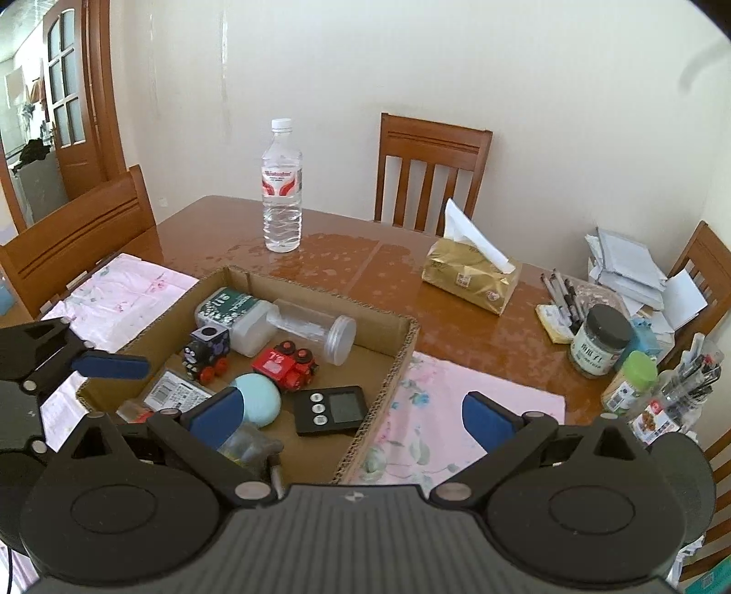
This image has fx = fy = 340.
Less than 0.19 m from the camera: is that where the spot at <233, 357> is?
no

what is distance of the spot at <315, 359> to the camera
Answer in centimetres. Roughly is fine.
approx. 37 cm

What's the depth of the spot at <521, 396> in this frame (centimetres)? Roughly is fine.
approx. 35 cm

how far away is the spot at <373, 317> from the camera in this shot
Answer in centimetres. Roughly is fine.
approx. 35 cm

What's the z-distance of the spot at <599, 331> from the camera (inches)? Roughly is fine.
approx. 13 in

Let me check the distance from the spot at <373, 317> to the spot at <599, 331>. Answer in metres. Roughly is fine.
approx. 0.28 m

